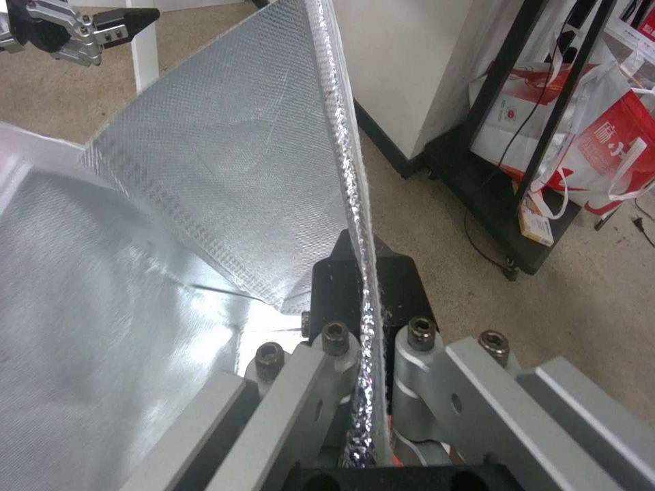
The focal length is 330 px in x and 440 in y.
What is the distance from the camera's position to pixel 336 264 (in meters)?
0.124

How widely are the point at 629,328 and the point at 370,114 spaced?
3.049 feet

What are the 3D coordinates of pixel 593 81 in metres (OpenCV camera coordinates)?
(0.746, -0.351, 0.919)

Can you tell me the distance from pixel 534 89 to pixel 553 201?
0.274 m

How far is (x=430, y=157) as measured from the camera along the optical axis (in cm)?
103.7

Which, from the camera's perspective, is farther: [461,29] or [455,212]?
[455,212]

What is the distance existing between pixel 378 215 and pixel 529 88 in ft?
1.608

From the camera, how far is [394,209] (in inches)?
39.02

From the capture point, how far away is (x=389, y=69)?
0.985m

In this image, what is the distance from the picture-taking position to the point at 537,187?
98.9 centimetres

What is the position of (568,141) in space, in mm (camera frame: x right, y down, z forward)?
(711, -235, 966)

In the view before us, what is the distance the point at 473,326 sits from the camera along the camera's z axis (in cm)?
85.6

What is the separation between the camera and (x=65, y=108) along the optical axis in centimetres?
95.3

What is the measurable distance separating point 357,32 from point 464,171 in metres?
0.466

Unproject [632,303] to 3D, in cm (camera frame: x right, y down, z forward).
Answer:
(98.0, 13.1, 105.4)

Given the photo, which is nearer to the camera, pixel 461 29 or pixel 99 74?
pixel 461 29

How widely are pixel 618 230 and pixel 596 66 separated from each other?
0.571 m

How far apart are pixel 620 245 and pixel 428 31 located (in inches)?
37.57

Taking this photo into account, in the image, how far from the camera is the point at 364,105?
1.099 meters

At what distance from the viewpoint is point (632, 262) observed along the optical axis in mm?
1154
